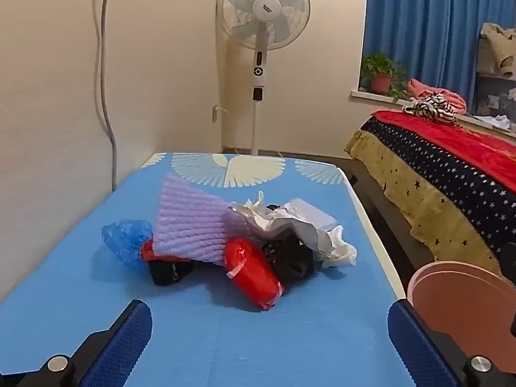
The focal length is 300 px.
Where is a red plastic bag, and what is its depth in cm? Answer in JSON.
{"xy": [247, 265], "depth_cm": 29.9}
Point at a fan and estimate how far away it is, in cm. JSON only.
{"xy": [264, 8], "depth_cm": 109.3}
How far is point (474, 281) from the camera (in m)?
0.401
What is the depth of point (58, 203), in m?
0.352
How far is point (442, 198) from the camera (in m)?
0.608
